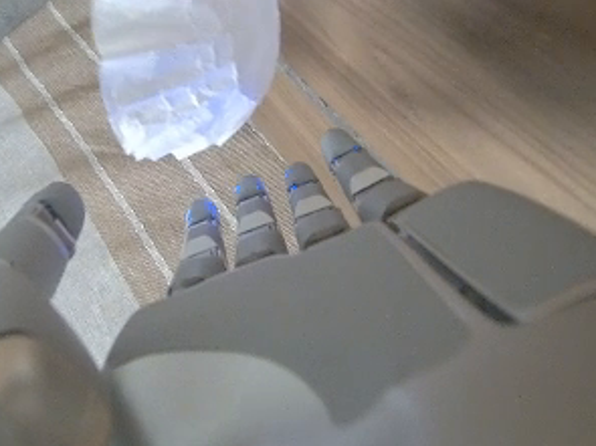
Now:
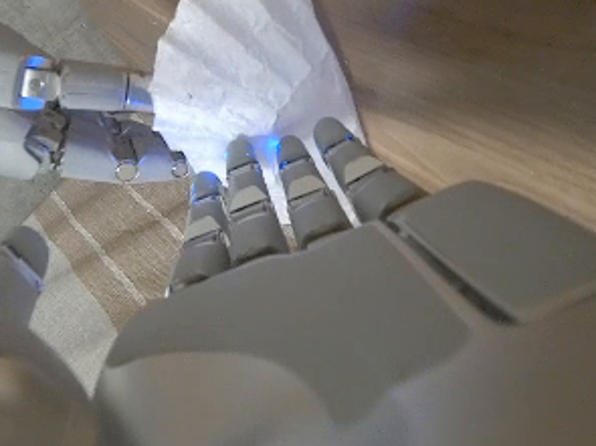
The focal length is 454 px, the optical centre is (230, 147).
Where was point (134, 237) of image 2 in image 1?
[85, 91]
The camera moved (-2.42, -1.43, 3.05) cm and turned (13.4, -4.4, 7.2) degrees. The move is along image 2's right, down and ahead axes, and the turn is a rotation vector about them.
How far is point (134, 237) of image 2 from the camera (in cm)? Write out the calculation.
Match in image 1: (85, 91)
Lens distortion: small, but non-square pixels can throw off triangulation
Depth by eye ≈ 77.2 cm
